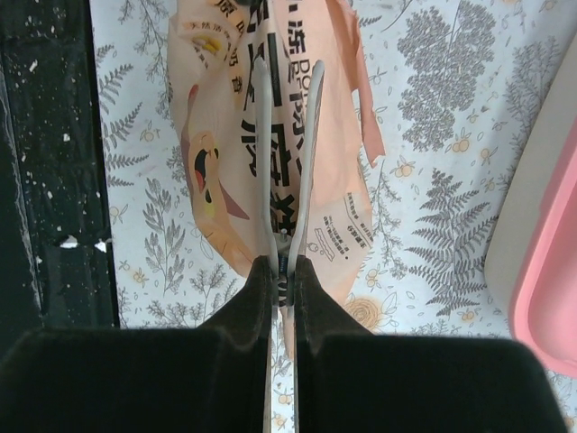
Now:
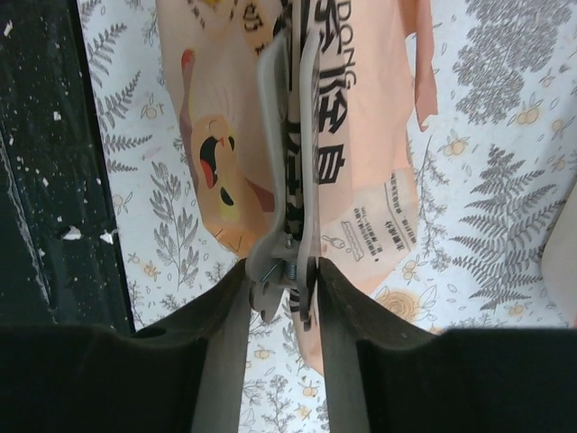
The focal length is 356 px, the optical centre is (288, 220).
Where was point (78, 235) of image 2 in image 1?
[75, 244]
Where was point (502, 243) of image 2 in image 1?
[450, 253]
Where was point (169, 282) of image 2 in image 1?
[155, 289]
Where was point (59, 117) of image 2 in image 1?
[68, 138]
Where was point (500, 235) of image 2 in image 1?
[448, 247]
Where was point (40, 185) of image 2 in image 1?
[44, 197]
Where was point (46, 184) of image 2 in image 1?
[50, 196]
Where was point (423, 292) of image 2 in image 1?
[385, 299]
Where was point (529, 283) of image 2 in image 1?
[477, 290]
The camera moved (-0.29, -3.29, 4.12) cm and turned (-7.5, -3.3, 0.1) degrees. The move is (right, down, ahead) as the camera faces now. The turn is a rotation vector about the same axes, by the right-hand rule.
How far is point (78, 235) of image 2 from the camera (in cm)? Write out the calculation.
In image 1: (75, 244)
Lens distortion: small
Corrected for the turn = (75, 244) rotated by (7.5, 3.3, -0.1) degrees = (102, 198)
Disparity in y = 198 − 235 = -37 px
Pixels from centre = 198 − 220 = -22 px
Depth = (focal length × move down − pixels from centre × move ahead) ÷ disparity = (356 × (-3.29) − (-22) × 4.12) ÷ (-37) = (-1171.24 − (-90.64)) ÷ (-37) = -1080.6 ÷ (-37) = 29.2 cm
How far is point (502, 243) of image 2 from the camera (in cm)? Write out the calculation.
In image 1: (450, 253)
Lens distortion: small
Corrected for the turn = (450, 253) rotated by (7.5, 3.3, -0.1) degrees = (475, 206)
Disparity in y = 206 − 243 = -37 px
Pixels from centre = 206 − 220 = -14 px
Depth = (focal length × move down − pixels from centre × move ahead) ÷ disparity = (356 × (-3.29) − (-14) × 4.12) ÷ (-37) = (-1171.24 − (-57.68)) ÷ (-37) = -1113.56 ÷ (-37) = 30.1 cm
